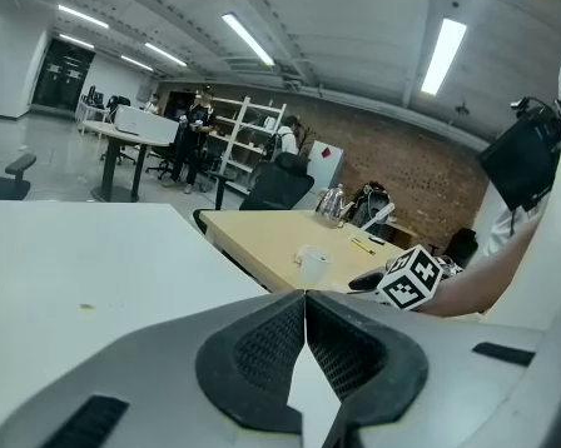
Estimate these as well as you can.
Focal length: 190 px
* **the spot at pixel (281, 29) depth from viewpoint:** 192 cm
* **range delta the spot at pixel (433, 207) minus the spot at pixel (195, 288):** 235 cm
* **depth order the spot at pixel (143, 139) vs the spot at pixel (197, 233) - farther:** the spot at pixel (143, 139)
